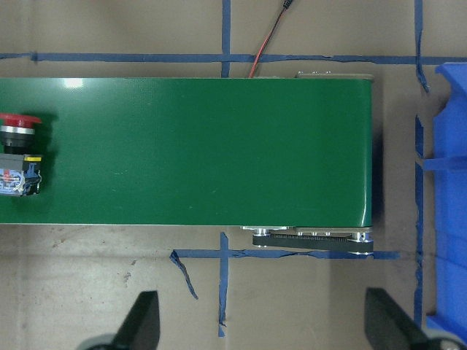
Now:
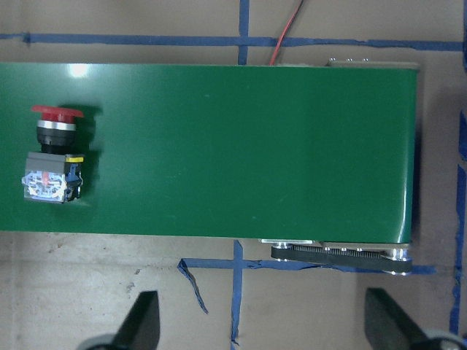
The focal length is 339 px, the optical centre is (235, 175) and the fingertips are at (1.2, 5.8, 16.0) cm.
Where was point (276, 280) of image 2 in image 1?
[258, 267]
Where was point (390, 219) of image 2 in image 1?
[352, 206]
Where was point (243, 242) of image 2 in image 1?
[228, 234]
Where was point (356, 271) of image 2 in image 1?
[329, 258]
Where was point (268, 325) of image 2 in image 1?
[252, 308]
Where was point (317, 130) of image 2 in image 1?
[286, 132]
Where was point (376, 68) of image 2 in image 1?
[336, 79]
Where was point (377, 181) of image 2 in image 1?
[341, 174]
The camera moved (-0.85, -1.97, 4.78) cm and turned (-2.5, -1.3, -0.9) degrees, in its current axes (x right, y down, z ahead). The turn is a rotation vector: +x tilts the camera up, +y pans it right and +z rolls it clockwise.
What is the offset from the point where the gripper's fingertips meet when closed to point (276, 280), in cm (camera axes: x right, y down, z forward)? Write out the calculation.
Match in image 1: (258, 267)
Lens distortion: small
Without the rotation = (258, 267) rotated by (2.5, 1.3, 0.9) degrees = (264, 252)
Shift in y = 252 - 280 = -28 px
Pixels from centre = 252 - 175 = 77 px
Depth = (focal length · move down - pixels from centre · move ahead) / shift = (339 · (-1.97) - 77 · 4.78) / (-28) = (-667.83 - 368.06) / (-28) = -1035.89 / (-28) = 37.0 cm
Right of the camera = (x - centre x) · depth / focal length = (276 - 235) · 37.0 / 339 = 4.5 cm
Down from the camera = (y - centre y) · depth / focal length = (280 - 175) · 37.0 / 339 = 11.5 cm
Offset = (right, down, depth) - fingertips = (4.5, 11.5, 37.0) - (1.2, 5.8, 16.0) = (3.3, 5.7, 21.0) cm
Between the fingers? no
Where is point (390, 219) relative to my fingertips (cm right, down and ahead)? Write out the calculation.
Match in image 1: (352, 206)
Lens distortion: small
Without the rotation = (352, 206) rotated by (2.5, 1.3, 0.9) degrees = (360, 193)
Shift in x = 360 - 390 = -30 px
Pixels from centre = 360 - 235 = 125 px
Depth = (focal length · move right - pixels from centre · move ahead) / shift = (339 · (-0.85) - 125 · 4.78) / (-30) = (-288.15 - 597.5) / (-30) = -885.65 / (-30) = 29.5 cm
Right of the camera = (x - centre x) · depth / focal length = (390 - 235) · 29.5 / 339 = 13.5 cm
Down from the camera = (y - centre y) · depth / focal length = (219 - 175) · 29.5 / 339 = 3.8 cm
Offset = (right, down, depth) - fingertips = (13.5, 3.8, 29.5) - (1.2, 5.8, 16.0) = (12.3, -2.0, 13.5) cm
Between the fingers? no
